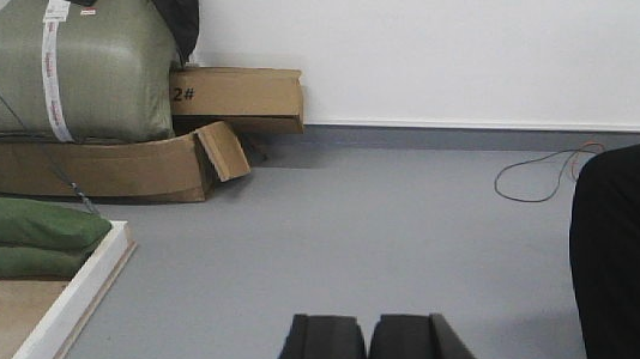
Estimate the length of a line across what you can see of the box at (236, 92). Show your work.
Actual span ≈ 24.5 cm
Endpoints: (235, 129), (237, 68)
Apparent span = √((237 − 235)² + (129 − 68)²) = 61 px
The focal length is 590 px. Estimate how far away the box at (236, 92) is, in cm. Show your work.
Depth = focal length × actual span ÷ apparent span = 590 × 24.5 ÷ 61 = 237.0 cm
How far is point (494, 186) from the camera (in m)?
2.298
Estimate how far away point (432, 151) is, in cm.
258.5
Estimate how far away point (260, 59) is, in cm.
243.5
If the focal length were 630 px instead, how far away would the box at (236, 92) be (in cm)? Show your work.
Depth = focal length × actual span ÷ apparent span = 630 × 24.5 ÷ 61 = 253.0 cm
